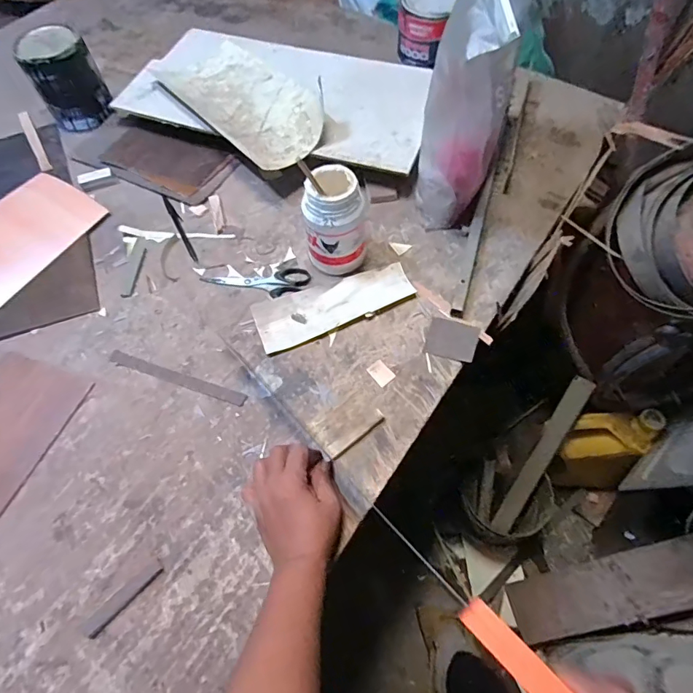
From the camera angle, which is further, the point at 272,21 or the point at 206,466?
the point at 272,21

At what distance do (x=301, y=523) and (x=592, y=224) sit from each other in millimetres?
676

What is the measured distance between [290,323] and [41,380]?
0.318 m

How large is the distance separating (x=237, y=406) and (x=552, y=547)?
37.16 inches

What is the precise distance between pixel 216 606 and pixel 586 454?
83.5 centimetres

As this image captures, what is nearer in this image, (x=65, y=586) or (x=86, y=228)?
(x=65, y=586)

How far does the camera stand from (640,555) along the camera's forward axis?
0.962m

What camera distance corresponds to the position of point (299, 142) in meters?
0.708

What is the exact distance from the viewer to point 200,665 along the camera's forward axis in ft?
1.418

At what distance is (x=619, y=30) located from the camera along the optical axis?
4.299 feet

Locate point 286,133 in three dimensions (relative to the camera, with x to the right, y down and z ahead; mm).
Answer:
(-94, -335, 717)

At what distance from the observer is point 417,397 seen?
1.813ft

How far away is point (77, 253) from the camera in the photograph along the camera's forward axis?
2.190 feet

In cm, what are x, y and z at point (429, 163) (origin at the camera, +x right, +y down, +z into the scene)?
(11.4, -25.1, 62.3)

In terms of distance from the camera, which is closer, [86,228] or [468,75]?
[468,75]

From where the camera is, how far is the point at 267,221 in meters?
0.697

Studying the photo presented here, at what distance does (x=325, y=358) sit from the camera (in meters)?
0.584

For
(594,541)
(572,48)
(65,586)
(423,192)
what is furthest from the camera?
(572,48)

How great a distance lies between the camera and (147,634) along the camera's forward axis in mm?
447

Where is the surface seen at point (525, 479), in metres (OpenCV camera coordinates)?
(0.381, 0.282, 0.990)

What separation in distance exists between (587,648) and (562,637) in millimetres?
208

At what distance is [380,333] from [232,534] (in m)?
0.292

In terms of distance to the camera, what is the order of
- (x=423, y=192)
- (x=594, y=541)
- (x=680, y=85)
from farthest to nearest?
1. (x=680, y=85)
2. (x=594, y=541)
3. (x=423, y=192)
